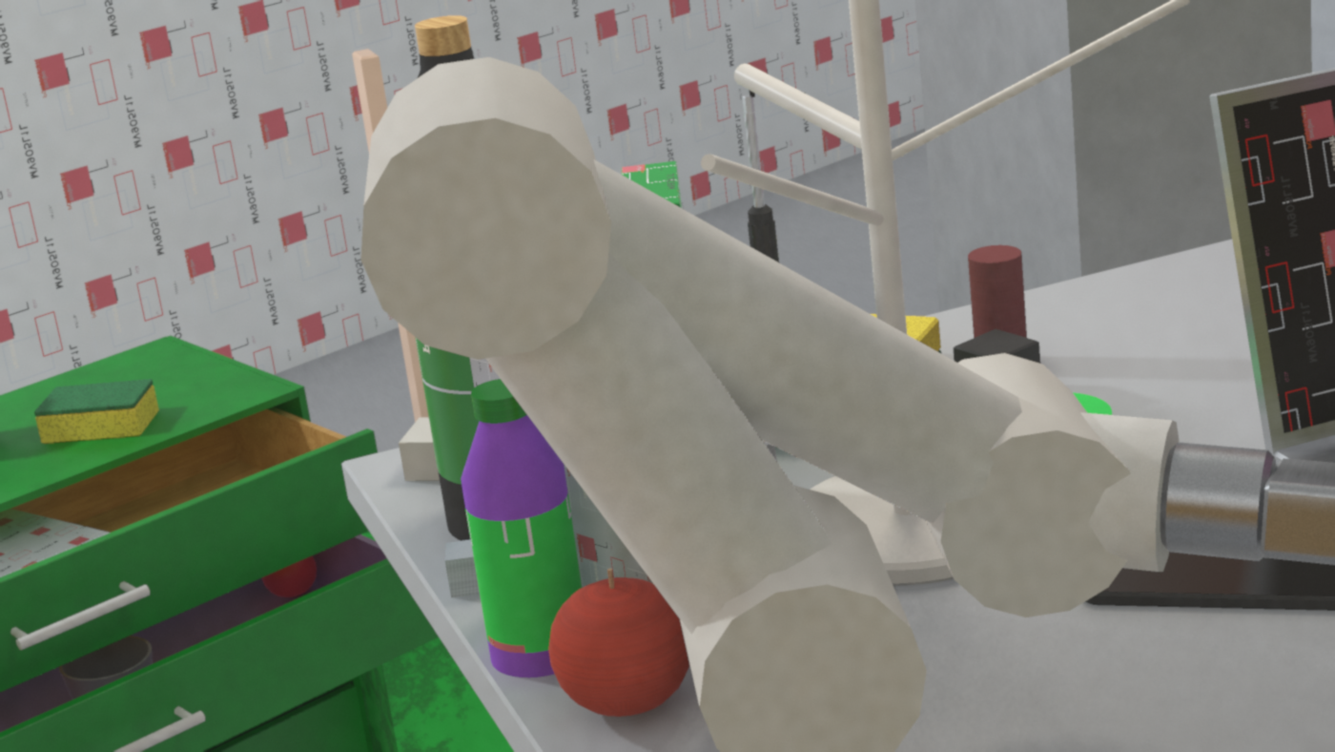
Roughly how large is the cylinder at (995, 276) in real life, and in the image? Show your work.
True span ~ 5.6 cm
Edges: (994, 245), (999, 329)
Apparent span = sqrt((999 - 994)**2 + (329 - 245)**2) = 84 px
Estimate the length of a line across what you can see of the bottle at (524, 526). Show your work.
True span ~ 5.3 cm
Edges: (470, 535), (571, 519)
Apparent span = sqrt((571 - 470)**2 + (535 - 519)**2) = 102 px
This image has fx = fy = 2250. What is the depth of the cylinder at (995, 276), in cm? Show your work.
Depth = focal length * true span / apparent span = 2250 * 5.6 / 84 = 150.0 cm
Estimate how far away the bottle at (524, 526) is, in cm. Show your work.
Depth = focal length * true span / apparent span = 2250 * 5.3 / 102 = 116.9 cm
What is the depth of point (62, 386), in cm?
259.2
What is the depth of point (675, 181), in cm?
144.5
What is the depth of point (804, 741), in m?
0.90
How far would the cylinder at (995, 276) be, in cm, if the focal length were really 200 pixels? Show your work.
Depth = focal length * true span / apparent span = 200 * 5.6 / 84 = 13.3 cm
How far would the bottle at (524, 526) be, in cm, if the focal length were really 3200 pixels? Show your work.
Depth = focal length * true span / apparent span = 3200 * 5.3 / 102 = 166.3 cm
